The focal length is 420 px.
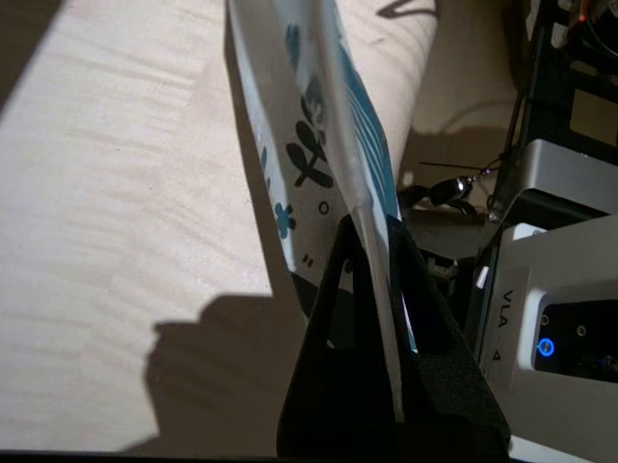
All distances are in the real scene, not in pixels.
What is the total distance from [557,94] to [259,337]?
379 millimetres

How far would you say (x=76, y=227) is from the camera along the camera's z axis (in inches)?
8.28

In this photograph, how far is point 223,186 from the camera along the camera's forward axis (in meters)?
0.228

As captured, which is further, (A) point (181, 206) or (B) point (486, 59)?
(B) point (486, 59)

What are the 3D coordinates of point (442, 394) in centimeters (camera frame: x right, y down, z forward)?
(2.2, 2.7, 6.8)

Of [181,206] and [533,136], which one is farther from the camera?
[533,136]

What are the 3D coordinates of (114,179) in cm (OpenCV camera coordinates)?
(-9.8, -2.6, 21.8)

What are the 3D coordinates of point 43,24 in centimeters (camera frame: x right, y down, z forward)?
(-13.8, -10.8, 22.7)

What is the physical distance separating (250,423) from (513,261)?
0.262 m

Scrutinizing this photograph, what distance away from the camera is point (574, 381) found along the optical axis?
246 mm

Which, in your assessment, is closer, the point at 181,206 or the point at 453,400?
the point at 453,400

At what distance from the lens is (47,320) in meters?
0.200

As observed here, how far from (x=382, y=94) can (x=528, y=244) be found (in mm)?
185

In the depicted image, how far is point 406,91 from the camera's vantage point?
0.875ft

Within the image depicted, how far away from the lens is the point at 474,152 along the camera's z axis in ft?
3.584

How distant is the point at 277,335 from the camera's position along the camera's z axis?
21.8cm

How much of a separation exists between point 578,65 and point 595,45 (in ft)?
0.072

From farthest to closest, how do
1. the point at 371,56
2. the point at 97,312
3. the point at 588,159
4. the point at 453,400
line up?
the point at 588,159
the point at 371,56
the point at 97,312
the point at 453,400

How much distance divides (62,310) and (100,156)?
0.078 meters

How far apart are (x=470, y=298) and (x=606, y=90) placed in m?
0.260

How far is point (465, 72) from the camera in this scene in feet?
3.721

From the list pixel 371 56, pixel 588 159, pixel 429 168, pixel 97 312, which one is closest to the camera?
pixel 97 312

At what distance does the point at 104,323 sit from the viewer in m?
0.204
